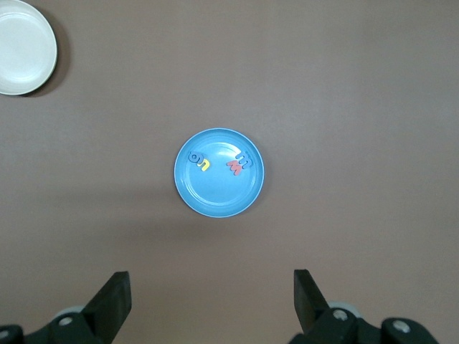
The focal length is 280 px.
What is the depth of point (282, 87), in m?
0.616
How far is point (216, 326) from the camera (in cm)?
65.9
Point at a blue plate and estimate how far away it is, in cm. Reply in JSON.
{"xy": [219, 170], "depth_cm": 62.7}
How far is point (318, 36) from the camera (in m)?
0.607
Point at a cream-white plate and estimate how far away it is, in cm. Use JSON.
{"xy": [27, 39], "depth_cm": 60.3}
